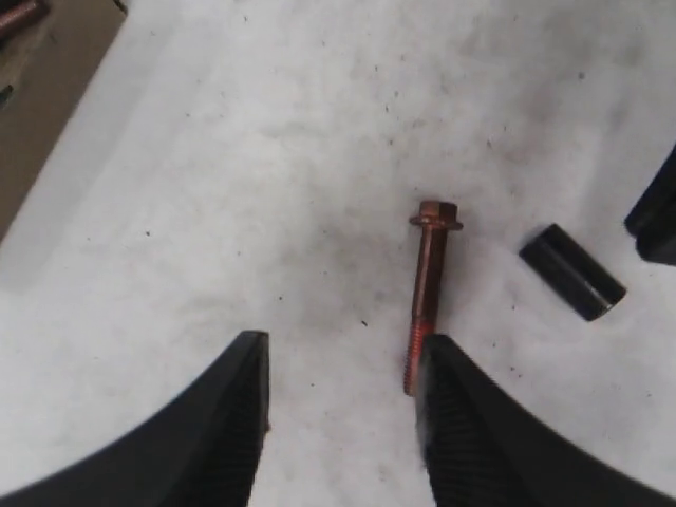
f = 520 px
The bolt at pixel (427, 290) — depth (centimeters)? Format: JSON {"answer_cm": 18.3}
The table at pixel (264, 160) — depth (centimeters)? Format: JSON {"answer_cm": 21.0}
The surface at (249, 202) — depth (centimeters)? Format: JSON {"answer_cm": 20.8}
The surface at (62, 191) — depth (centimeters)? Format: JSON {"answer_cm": 22.3}
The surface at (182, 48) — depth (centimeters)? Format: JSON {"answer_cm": 22.5}
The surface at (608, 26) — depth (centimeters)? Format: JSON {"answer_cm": 19.5}
